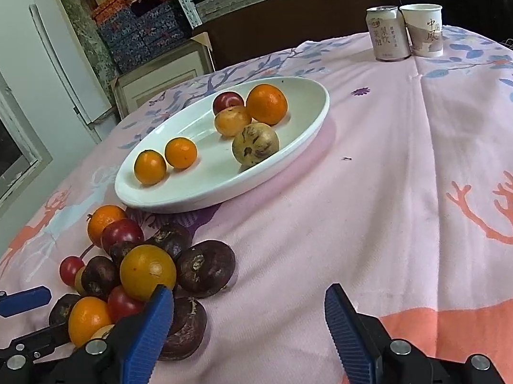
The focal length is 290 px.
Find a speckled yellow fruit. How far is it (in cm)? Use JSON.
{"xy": [254, 143], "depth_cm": 24.2}
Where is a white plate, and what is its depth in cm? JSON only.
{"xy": [205, 178], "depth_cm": 29.2}
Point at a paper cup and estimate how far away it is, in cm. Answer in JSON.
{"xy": [425, 30], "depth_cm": 32.4}
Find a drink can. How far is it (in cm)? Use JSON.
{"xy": [388, 34], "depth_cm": 35.9}
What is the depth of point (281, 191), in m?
0.24
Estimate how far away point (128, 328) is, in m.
0.08
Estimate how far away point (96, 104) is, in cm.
141.5
